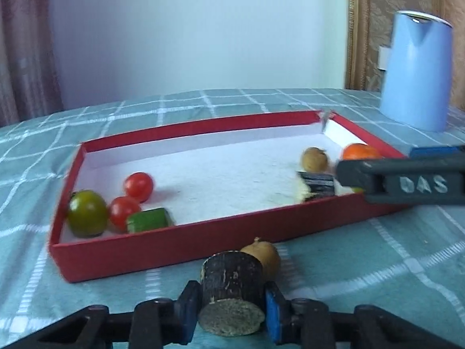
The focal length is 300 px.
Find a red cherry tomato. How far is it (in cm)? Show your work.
Pixel: (137, 186)
Edges: (126, 178), (151, 192)
Size in pixels = √((151 - 126)² + (192 - 178)²) = 29 px
True size ≈ 2.5 cm
Depth = focal length × true size / size in pixels = 300 × 2.5 / 29 = 25.9 cm
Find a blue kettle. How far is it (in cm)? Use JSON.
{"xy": [417, 79], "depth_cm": 44.6}
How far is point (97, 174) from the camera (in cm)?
30.6
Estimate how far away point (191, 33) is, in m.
1.007
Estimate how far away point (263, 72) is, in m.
1.088
